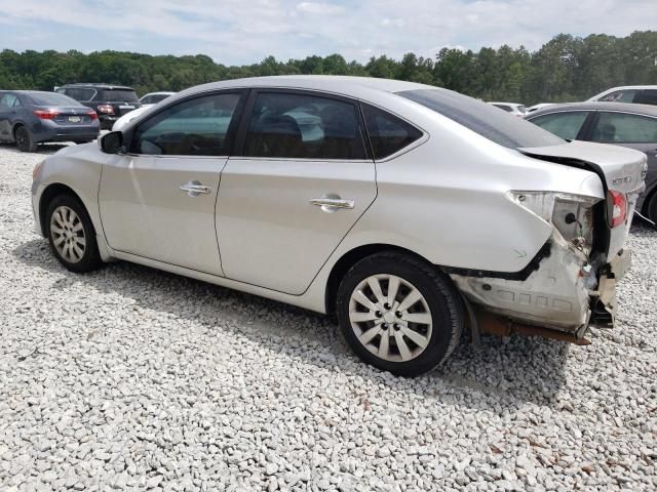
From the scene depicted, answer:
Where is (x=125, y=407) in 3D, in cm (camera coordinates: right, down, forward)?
(-106, 84, 275)

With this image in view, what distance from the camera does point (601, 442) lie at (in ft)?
8.43

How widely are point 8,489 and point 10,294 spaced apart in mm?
2373

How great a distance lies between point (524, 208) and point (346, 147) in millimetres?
1094

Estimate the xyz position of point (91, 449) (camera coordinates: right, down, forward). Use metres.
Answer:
(-1.10, 0.94, 2.45)

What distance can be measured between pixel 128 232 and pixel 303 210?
170 centimetres

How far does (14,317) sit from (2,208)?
13.6 ft

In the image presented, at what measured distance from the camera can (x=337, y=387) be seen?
2973mm

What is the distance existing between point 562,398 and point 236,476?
1828 millimetres

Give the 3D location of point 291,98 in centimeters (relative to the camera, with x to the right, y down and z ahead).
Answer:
(-24, -95, 342)

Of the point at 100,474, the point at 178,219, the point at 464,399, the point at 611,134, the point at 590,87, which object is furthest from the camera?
the point at 590,87

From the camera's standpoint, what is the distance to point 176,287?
14.4 ft

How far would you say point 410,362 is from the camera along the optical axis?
3008 millimetres

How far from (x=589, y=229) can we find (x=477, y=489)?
4.61 ft

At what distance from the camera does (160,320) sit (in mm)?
3758

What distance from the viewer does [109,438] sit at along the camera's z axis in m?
2.52

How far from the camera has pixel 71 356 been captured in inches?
127

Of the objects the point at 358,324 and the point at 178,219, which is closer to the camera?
the point at 358,324

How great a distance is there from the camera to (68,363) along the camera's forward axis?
316 cm

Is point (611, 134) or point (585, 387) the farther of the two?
point (611, 134)

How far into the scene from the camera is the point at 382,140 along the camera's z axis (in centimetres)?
304

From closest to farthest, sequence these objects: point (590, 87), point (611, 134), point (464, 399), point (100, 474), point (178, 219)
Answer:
point (100, 474)
point (464, 399)
point (178, 219)
point (611, 134)
point (590, 87)

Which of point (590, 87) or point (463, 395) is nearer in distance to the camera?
point (463, 395)
